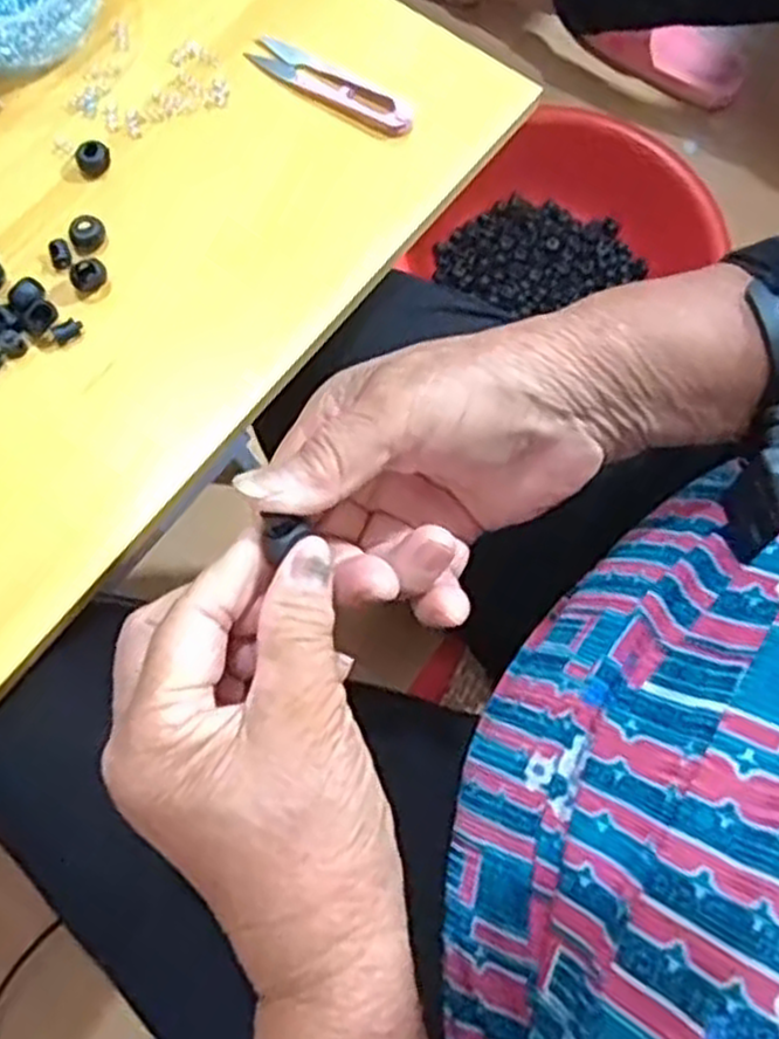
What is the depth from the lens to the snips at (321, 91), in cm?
48.8
